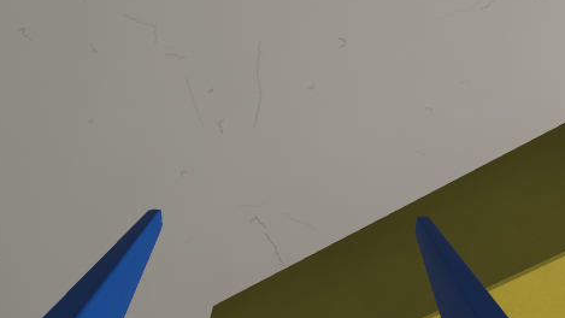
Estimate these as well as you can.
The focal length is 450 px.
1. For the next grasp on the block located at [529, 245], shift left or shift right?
Right
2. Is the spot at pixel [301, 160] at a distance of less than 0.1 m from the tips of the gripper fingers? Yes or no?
Yes
